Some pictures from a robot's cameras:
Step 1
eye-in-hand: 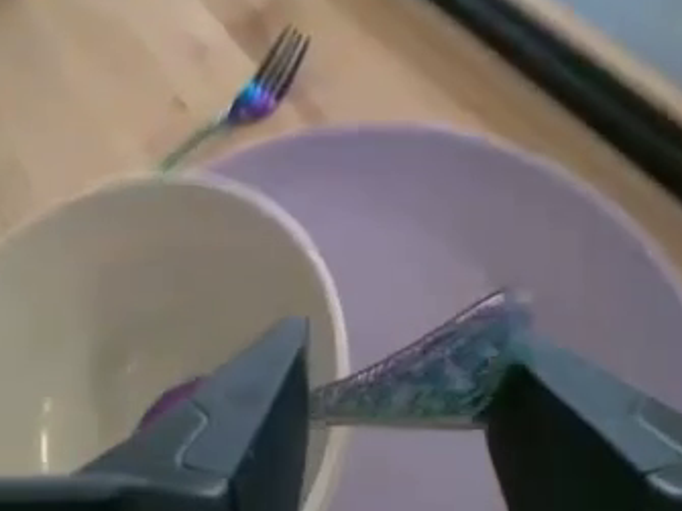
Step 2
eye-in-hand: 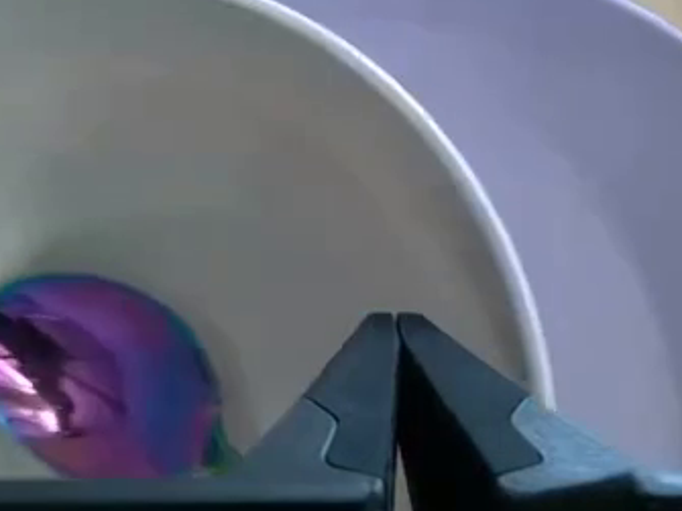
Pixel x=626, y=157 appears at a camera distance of 0.176 m.
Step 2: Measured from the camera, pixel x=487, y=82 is 0.175 m away.
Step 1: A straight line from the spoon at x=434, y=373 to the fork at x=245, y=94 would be 0.268 m long.
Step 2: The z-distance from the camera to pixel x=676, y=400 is 0.179 m.
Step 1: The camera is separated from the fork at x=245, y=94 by 0.335 m.
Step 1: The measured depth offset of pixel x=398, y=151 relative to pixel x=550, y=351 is 0.194 m.
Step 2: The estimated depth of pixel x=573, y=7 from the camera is 0.170 m.
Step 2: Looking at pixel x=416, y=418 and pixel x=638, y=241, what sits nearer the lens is pixel x=416, y=418.
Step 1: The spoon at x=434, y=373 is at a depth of 0.094 m.
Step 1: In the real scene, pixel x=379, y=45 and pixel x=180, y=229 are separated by 0.175 m, point to point.
